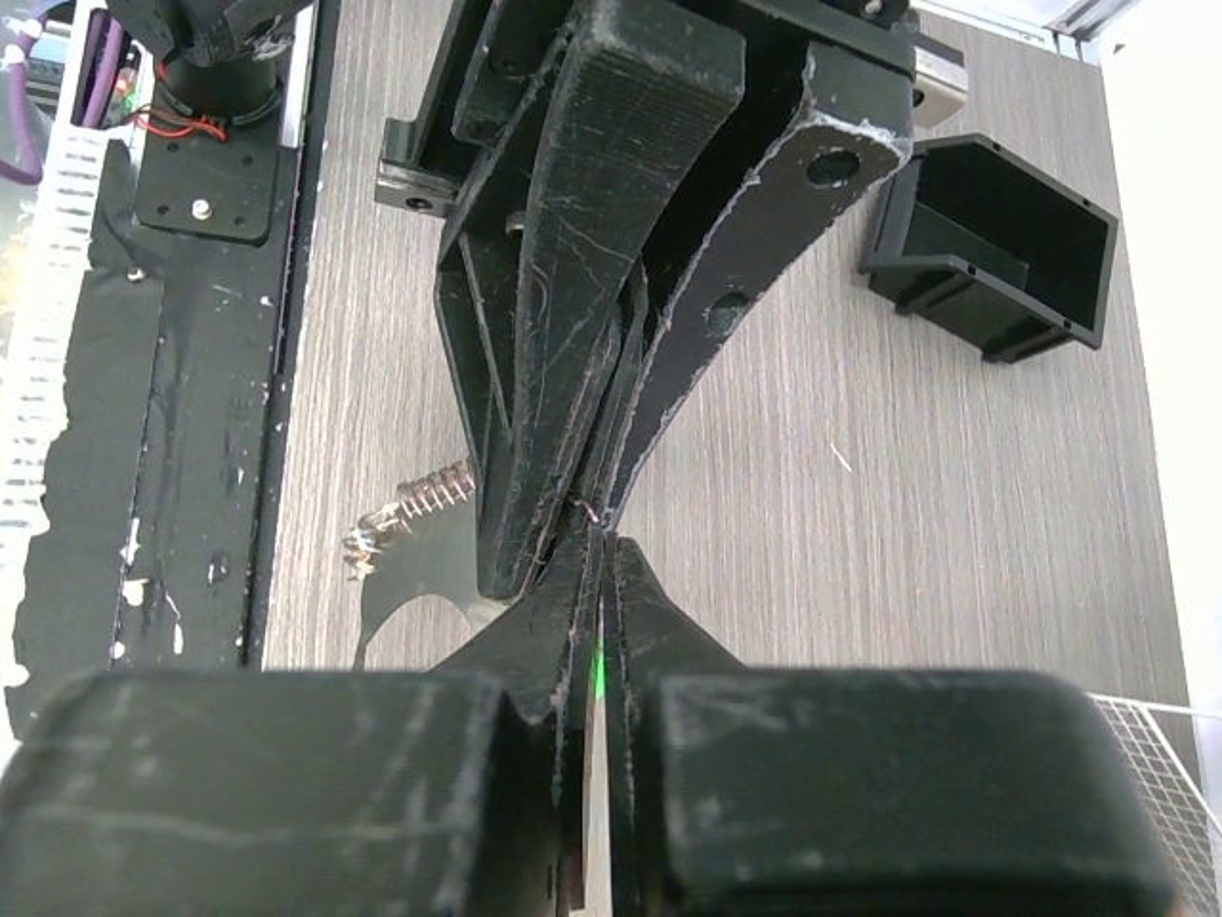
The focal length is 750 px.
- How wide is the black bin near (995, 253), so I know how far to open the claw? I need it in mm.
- About 184 mm, judging by the image.
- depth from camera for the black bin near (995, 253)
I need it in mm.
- Estimated at 624 mm.
